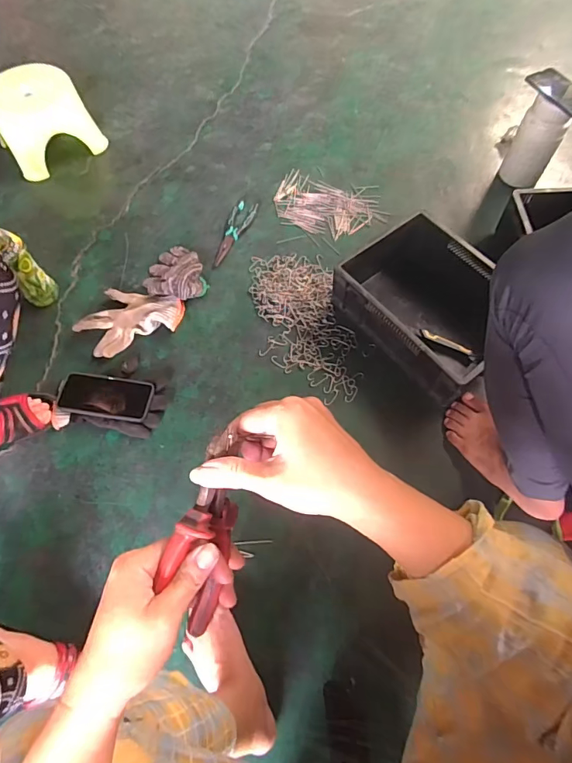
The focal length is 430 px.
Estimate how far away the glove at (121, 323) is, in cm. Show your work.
Edges: (93, 351), (185, 311)
Actual size across the view ~ 21.2 cm
Size in the image = sqrt((185 - 93)**2 + (351 - 311)**2) = 100 px
Distance = focal length * actual size / size in the image = 430 * 21.2 / 100 = 91.2 cm
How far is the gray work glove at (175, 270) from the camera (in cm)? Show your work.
Edges: (142, 284), (207, 284)
Actual size across the view ~ 14.5 cm
Size in the image = 207 - 142 = 65 px
Distance = focal length * actual size / size in the image = 430 * 14.5 / 65 = 95.9 cm
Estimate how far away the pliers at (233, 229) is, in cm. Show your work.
Edges: (248, 204), (213, 267)
Actual size across the view ~ 17.3 cm
Size in the image = sqrt((248 - 213)**2 + (267 - 204)**2) = 72 px
Distance = focal length * actual size / size in the image = 430 * 17.3 / 72 = 103.3 cm
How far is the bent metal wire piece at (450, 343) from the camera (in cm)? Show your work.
Edges: (419, 332), (473, 355)
Actual size across the view ~ 12.0 cm
Size in the image = sqrt((473 - 419)**2 + (355 - 332)**2) = 59 px
Distance = focal length * actual size / size in the image = 430 * 12.0 / 59 = 87.5 cm
